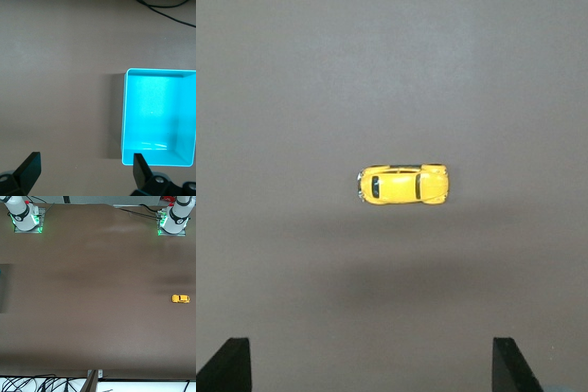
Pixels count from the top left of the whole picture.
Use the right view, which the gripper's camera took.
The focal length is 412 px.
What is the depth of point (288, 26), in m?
0.49
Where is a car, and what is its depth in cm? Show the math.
Pixel: (404, 184)
Opposite edges: (358, 185), (448, 184)
Span in pixels = √((448 - 358)² + (185 - 184)²) = 90 px
Physical span ≈ 10.7 cm
Distance = focal length × physical span / span in pixels = 412 × 10.7 / 90 = 49.0 cm
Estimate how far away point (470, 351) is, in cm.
54.2
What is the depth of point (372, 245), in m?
0.53
